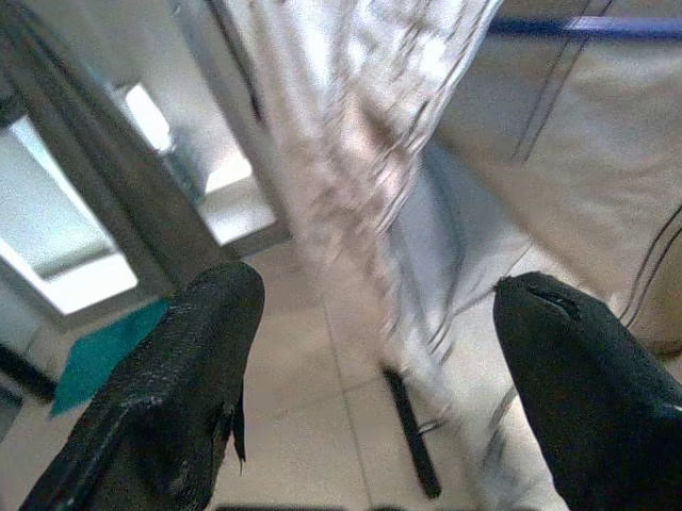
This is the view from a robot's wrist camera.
**Question:** Is the point at 343,384 at a shallower depth than the point at 534,402?
**Answer:** no

**Question:** Is the point at 23,67 at a shallower depth than the point at 137,382?
**Answer:** no

**Question:** Is the point at 561,431 at a shallower depth than the point at 358,399?
**Answer:** yes

